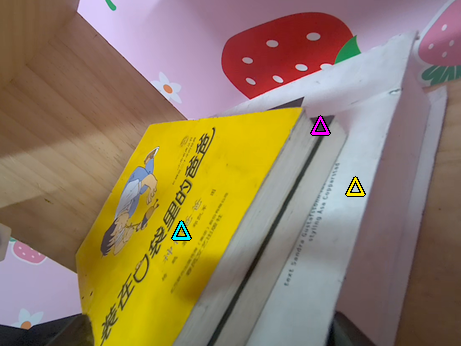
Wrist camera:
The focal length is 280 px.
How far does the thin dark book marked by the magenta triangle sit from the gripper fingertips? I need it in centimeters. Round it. 9 centimeters
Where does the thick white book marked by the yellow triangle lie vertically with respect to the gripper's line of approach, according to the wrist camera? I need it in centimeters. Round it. up: 3 centimeters
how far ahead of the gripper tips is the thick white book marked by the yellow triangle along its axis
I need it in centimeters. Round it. 3 centimeters
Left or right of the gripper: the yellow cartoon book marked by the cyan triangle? left
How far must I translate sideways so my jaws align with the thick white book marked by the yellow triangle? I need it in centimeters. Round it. right: 6 centimeters
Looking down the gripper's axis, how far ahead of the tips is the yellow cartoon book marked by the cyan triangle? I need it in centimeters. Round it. 6 centimeters
